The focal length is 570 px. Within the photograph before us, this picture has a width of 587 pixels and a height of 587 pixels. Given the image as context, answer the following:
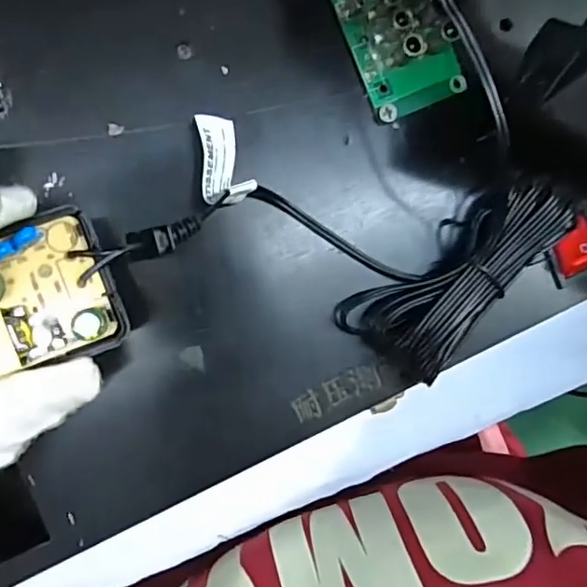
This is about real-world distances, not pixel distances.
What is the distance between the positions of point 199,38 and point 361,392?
0.150 meters

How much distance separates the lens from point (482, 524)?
24.0 cm

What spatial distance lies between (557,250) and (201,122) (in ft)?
0.515

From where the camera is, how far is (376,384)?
23.2 cm

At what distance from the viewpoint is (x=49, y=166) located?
0.198 m

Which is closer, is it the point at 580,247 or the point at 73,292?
the point at 73,292

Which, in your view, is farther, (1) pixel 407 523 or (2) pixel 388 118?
(1) pixel 407 523

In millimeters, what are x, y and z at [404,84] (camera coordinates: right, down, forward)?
(44, -84, 230)

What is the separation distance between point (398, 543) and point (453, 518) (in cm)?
2.5

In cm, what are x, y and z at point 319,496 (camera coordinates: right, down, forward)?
(1.2, 9.8, 28.6)

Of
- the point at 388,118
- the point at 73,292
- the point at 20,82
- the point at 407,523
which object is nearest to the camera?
the point at 73,292

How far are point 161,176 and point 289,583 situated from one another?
17.7 cm

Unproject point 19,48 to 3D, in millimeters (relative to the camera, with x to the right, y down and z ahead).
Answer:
(-98, -87, 194)

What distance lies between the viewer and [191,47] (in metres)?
0.211

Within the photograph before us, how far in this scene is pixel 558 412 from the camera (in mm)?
1179

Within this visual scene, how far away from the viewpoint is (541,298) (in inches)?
9.87

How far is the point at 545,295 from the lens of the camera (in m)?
0.251

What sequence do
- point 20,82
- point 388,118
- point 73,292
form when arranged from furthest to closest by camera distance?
point 388,118 → point 20,82 → point 73,292

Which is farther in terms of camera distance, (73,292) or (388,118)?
(388,118)

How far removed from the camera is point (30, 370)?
140mm

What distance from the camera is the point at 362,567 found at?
244 mm

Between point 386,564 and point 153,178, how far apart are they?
0.179 m

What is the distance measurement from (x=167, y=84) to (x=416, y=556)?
208mm
